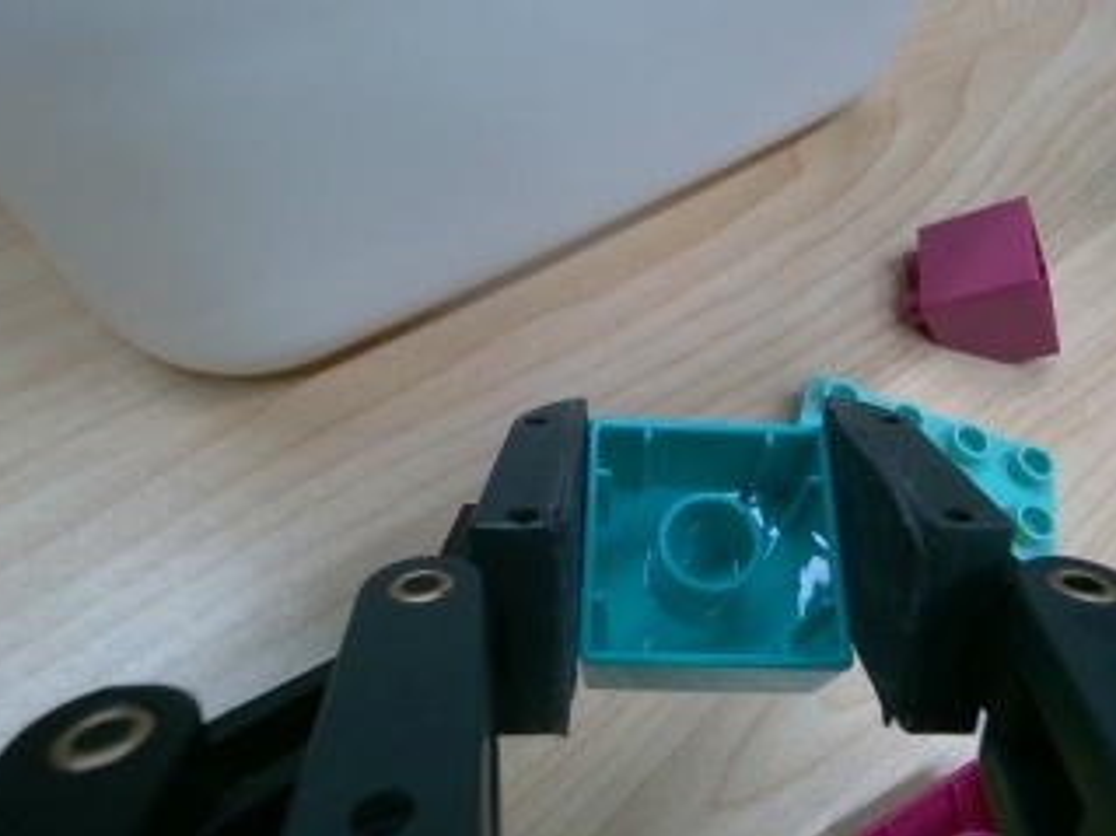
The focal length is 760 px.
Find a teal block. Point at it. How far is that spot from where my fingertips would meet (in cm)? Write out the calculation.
Where the fingertips would meet: at (695, 471), depth ~ 11.4 cm
Teal block: at (704, 533), depth ~ 9.7 cm
Forward = object depth - fingertip depth = 9.7 - 11.4 = -1.7 cm
Right of the fingertips ~ 0.0 cm
Down from the fingertips ~ 0.7 cm
Distance = sqrt(forward**2 + right**2 + down**2) = sqrt((-1.7)**2 + 0.0**2 + 0.7**2) = 1.8 cm
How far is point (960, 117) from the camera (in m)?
0.270
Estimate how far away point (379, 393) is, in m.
0.176
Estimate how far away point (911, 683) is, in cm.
7.7
